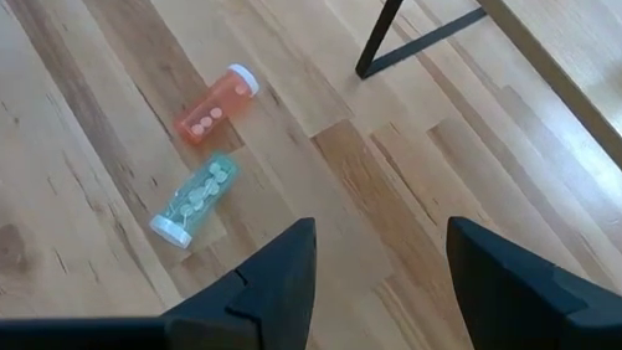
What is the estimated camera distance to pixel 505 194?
1.073 feet

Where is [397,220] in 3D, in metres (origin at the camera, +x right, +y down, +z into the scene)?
(0.067, 0.034, 0.301)

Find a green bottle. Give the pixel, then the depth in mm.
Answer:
(194, 201), 266 mm

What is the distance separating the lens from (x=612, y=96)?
7.38 inches

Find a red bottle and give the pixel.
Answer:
(212, 108)

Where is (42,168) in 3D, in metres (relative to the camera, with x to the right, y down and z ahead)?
(-0.170, -0.005, 0.272)

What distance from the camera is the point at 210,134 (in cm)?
30.0

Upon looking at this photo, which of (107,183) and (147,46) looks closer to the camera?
(107,183)

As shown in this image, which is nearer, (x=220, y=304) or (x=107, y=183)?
(x=220, y=304)

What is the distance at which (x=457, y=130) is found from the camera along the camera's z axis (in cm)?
34.1

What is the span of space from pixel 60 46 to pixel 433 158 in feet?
0.965

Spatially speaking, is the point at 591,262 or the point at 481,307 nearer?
the point at 481,307

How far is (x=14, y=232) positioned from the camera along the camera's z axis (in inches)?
10.08

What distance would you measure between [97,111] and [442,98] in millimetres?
273

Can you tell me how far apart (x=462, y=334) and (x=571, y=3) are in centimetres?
22.6

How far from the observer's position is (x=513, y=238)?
0.313 m

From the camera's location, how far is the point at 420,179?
1.040 ft

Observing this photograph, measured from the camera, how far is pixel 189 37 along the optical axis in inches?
12.83

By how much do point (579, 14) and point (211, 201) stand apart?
0.249m
